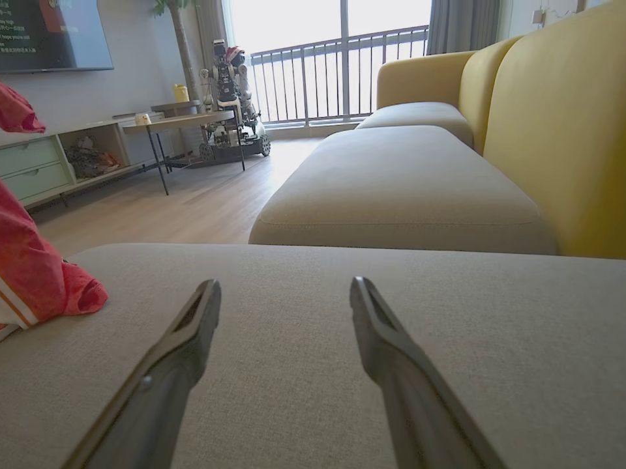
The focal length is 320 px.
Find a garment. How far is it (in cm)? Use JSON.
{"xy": [2, 284], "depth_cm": 31.3}
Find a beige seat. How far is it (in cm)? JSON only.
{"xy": [393, 187], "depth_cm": 67.5}
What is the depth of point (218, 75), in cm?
254.2
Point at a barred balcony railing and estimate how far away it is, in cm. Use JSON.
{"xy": [312, 79], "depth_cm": 324.1}
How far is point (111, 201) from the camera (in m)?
2.15
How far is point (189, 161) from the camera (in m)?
2.73
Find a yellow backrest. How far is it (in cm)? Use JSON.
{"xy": [590, 141], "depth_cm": 47.0}
